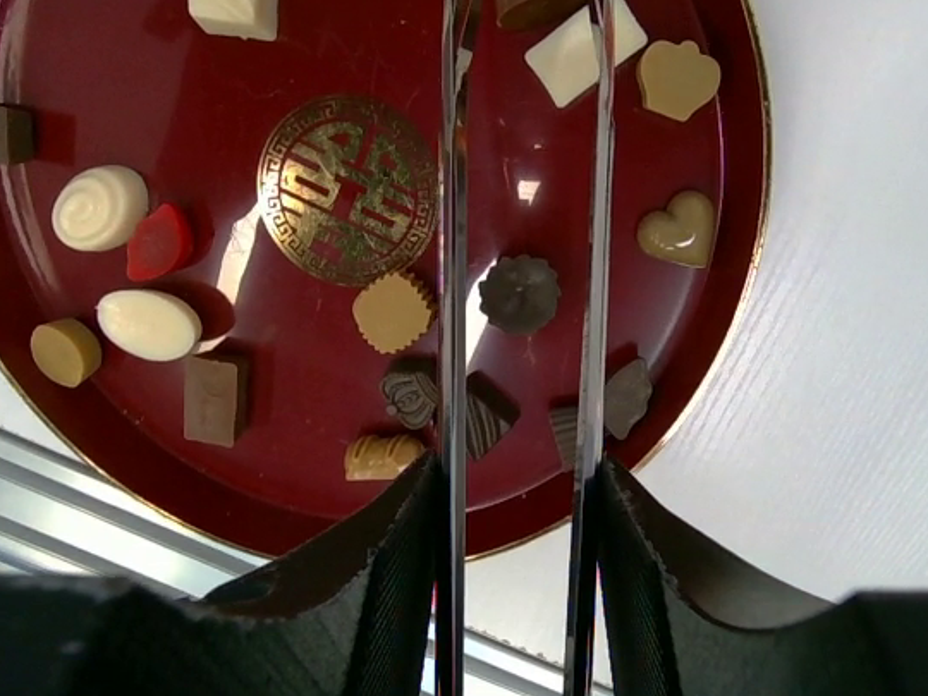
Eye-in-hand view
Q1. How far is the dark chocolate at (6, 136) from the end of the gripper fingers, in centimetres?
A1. 23.1 centimetres

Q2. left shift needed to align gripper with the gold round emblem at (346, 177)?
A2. yep

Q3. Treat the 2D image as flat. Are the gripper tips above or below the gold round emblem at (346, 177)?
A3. below

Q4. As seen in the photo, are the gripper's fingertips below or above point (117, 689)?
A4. above

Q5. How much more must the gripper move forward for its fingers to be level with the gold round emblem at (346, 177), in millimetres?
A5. 139 millimetres

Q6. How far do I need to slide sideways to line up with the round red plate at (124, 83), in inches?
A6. left: 5.8 inches

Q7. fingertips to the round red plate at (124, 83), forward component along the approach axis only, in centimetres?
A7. 16.0 centimetres

